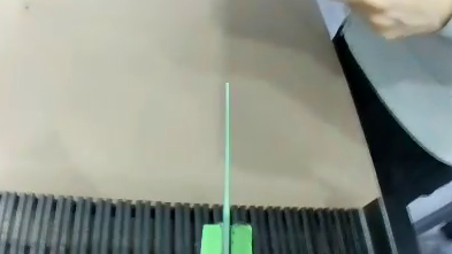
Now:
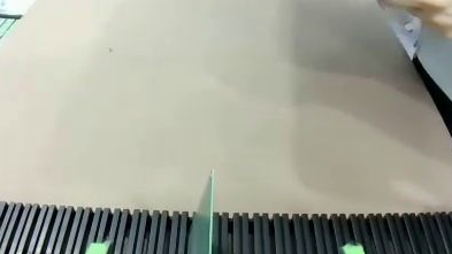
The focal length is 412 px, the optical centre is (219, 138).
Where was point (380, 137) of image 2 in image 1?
[287, 123]
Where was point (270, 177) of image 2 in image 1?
[175, 160]
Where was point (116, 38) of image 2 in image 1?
out of view
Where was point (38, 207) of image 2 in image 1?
out of view
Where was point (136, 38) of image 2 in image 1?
out of view
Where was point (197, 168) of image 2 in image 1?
[103, 147]
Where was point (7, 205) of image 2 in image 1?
out of view
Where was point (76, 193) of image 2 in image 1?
out of view
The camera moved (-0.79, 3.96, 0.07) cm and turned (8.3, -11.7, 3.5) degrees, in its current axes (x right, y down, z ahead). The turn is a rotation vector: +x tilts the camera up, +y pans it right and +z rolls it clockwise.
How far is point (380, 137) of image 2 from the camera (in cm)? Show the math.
In image 1: (287, 123)
Lens distortion: too large to triangulate
Depth by eye ≈ 41.2 cm
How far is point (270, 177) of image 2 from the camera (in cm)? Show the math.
In image 1: (175, 160)
Lens distortion: small
Without the rotation = (175, 160) rotated by (-8.3, 11.7, -3.5) degrees = (263, 221)
Parallax in y = 221 − 177 = 44 px
Pixels from centre = 221 − 138 = 83 px
Depth = (focal length × move down − pixels from centre × move ahead) / parallax = (412 × 3.96 − 83 × 0.07) / 44 = (1631.52 − 5.81) / 44 = 1625.71 / 44 = 36.9 cm
